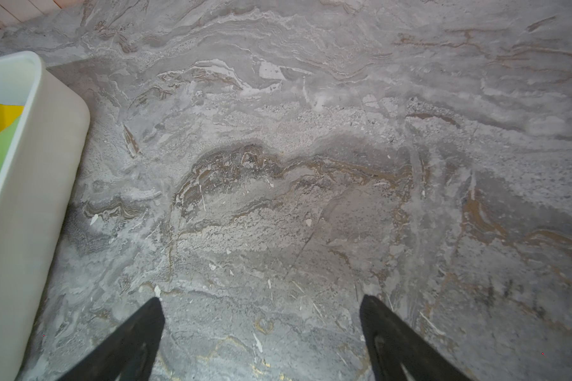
* **TCP lateral offset to the white storage box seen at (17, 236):** Left by 229 millimetres
* **TCP approach offset of the white storage box:** 92 millimetres
